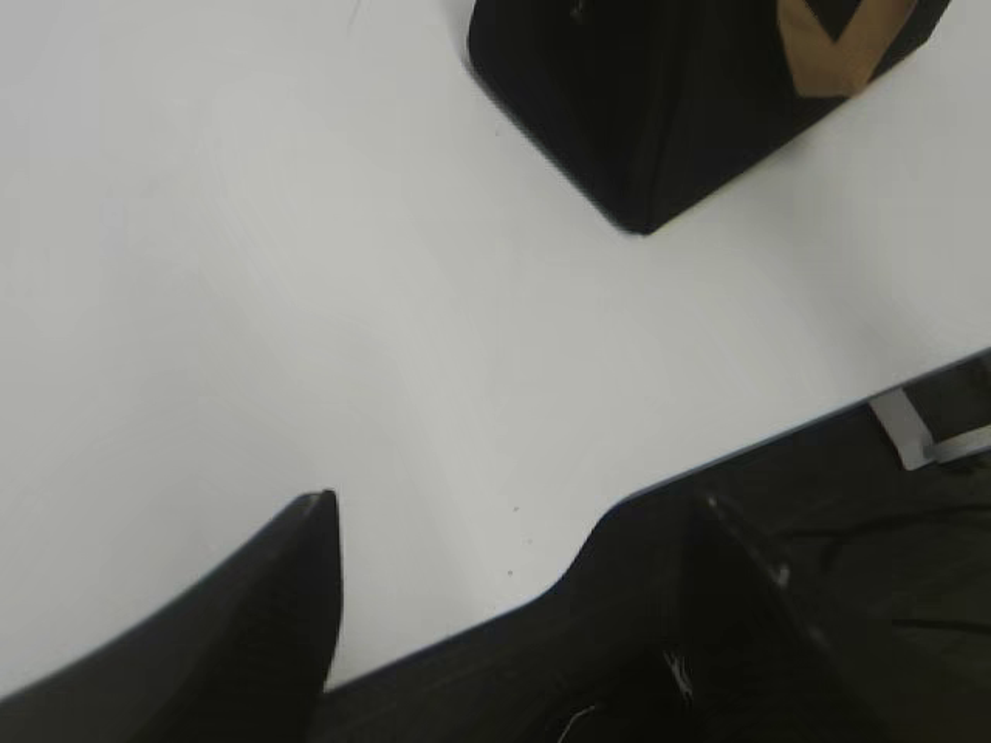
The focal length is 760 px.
- whats the distance to the spot @ (651,107) from the gripper fingers
Report lengths in meters. Reply in plain English.
- Something like 0.248 m.
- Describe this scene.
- A white tabletop with a curved notch in its edge fills most of the view, and a black object with a tan V-shaped mark sits on it at the top. Two dark, blurry gripper fingers reach in from the bottom. Beyond the edge of the table is a dark area with a light grey bar and some thin, cable-like lines.
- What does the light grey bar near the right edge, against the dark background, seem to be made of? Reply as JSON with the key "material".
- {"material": "metal"}
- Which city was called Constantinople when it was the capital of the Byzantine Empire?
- The city now known as Istanbul was called Constantinople.
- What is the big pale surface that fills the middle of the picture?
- It is a white tabletop.
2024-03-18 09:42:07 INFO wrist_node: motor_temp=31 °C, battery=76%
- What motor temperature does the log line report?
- The log line reports a motor temperature of 31 °C.
